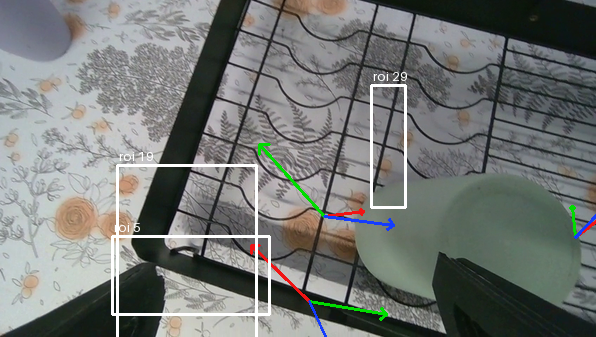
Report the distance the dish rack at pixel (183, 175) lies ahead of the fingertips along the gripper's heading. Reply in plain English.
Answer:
The dish rack at pixel (183, 175): 0.170 m.
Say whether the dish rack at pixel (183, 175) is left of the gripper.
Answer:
Yep
